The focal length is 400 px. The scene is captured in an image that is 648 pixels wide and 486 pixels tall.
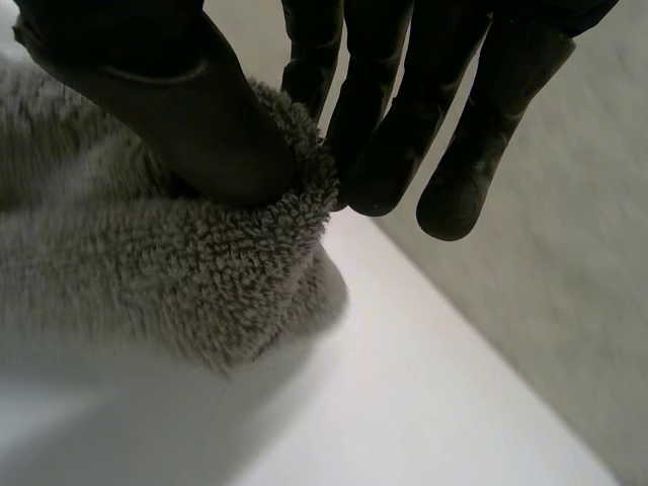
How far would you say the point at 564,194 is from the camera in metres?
0.558

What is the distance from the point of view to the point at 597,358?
1.839 ft

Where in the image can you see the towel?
(173, 274)

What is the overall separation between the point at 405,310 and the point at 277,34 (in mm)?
549

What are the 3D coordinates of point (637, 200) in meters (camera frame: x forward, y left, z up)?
(0.522, -0.419, 0.051)

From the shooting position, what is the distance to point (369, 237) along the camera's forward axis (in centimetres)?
63.2

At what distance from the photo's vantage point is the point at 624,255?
53.4 centimetres

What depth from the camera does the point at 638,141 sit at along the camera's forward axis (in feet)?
1.690

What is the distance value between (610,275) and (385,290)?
30.9cm

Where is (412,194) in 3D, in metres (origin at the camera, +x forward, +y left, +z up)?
(0.655, -0.151, 0.073)

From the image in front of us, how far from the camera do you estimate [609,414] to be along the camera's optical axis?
0.561m

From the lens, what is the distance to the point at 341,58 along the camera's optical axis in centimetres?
68.6

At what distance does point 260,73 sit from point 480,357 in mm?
629

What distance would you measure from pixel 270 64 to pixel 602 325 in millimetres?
694

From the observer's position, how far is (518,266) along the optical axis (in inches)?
23.41
